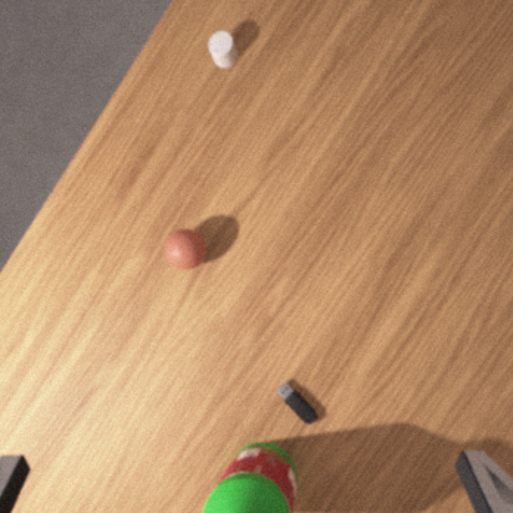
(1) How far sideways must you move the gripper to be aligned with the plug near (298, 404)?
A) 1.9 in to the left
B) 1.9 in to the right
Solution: B)
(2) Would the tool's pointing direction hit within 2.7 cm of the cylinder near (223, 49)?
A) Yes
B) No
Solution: B)
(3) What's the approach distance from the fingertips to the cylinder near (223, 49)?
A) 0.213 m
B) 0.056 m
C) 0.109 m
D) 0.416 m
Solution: D)
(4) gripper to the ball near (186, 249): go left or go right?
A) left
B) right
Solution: A)
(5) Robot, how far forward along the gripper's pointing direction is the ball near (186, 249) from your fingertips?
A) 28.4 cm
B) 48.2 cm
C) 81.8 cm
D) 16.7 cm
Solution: A)
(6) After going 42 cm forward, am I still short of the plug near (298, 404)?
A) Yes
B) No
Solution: B)
